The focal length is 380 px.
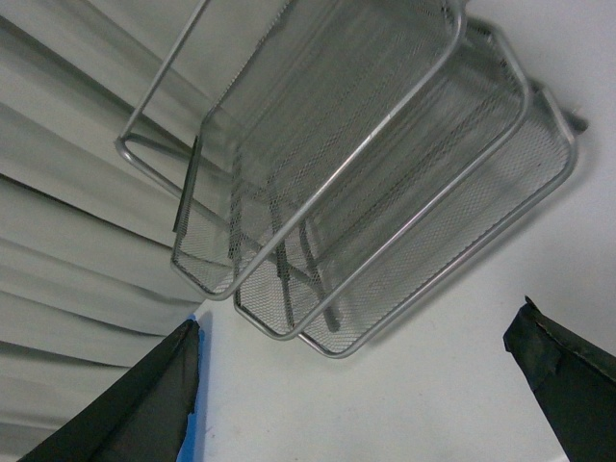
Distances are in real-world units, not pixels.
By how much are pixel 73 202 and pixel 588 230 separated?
599 mm

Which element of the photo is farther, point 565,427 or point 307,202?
point 307,202

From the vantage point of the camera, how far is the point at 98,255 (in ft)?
2.011

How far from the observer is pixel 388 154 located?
18.55 inches

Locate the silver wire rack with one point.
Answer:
[356, 183]

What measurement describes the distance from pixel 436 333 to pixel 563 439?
0.244 m

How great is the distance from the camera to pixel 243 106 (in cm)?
56.1

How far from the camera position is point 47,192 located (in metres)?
0.522

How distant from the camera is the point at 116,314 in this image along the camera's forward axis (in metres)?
0.716

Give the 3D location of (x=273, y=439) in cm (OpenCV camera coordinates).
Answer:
(-3.8, 22.3, 41.7)

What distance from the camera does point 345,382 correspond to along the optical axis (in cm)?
37.3

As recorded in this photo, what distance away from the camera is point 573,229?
0.896 feet

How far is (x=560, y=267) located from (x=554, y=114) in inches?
4.15

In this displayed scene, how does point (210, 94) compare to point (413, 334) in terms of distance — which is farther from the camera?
point (210, 94)

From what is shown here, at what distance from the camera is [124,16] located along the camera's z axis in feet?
1.431

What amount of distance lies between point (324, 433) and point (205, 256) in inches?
8.02

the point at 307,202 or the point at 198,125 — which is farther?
the point at 198,125

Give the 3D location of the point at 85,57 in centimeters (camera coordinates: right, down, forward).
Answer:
(-25.7, -20.5, 43.6)
